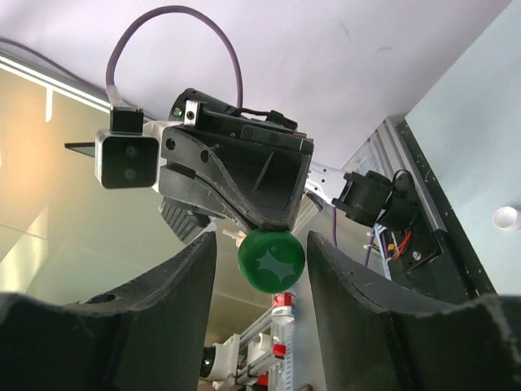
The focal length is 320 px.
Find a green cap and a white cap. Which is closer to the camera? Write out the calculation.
Green cap: pixel (272, 257), depth ≈ 14.3 cm
White cap: pixel (507, 216), depth ≈ 41.6 cm
Compare the depths: 14.3 < 41.6
Answer: green cap
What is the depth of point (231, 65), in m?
0.726
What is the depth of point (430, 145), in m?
0.612
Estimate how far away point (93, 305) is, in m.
0.064
